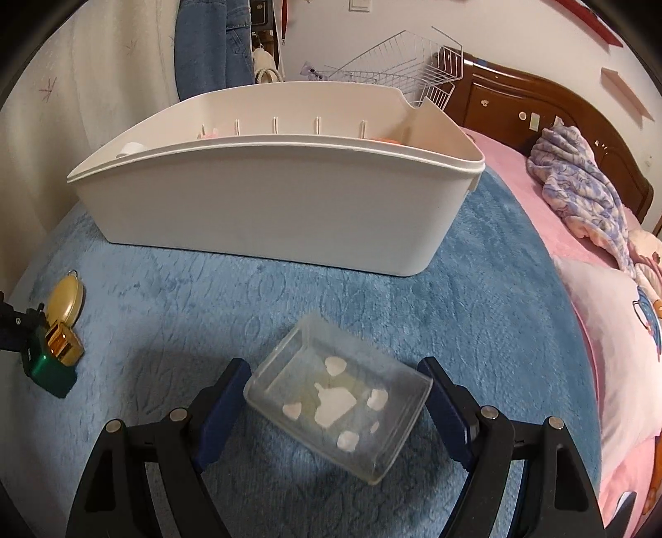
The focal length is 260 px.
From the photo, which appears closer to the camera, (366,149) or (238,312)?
(366,149)

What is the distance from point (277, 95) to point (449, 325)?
0.33 meters

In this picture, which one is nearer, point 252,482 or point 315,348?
point 252,482

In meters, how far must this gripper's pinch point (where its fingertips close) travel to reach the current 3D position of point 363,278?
0.05

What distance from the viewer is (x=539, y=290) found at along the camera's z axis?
15.4cm

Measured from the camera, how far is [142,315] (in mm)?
130

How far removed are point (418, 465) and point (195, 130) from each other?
431mm

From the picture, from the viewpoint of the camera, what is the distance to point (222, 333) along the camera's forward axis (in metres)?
0.13

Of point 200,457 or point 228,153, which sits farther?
point 228,153

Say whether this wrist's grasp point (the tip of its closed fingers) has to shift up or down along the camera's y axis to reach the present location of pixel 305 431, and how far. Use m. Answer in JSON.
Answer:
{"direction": "down", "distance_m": 0.024}

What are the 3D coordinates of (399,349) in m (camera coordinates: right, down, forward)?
(0.033, 0.030, 0.125)

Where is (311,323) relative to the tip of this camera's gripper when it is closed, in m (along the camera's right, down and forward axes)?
(-0.013, -0.020, 0.002)

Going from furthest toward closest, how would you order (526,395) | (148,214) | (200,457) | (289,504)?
(148,214) → (526,395) → (289,504) → (200,457)

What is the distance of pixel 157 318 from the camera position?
0.13 metres

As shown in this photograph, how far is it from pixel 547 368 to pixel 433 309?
90 millimetres

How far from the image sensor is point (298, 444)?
95 millimetres

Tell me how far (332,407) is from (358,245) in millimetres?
84

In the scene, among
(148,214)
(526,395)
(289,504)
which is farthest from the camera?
(148,214)

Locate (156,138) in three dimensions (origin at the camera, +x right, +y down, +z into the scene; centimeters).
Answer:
(-21.5, -18.4, 20.7)

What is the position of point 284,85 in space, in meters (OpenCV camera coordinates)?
(-0.064, -0.261, 0.240)

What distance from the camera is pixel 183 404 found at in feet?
0.33

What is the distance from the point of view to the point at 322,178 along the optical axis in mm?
104

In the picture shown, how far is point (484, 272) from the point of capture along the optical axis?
0.529 feet

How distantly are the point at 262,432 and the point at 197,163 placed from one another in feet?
0.43

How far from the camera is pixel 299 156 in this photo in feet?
0.32

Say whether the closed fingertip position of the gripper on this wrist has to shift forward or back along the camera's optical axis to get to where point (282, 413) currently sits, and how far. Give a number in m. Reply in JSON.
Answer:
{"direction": "back", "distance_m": 0.027}

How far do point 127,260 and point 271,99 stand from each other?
0.26 meters
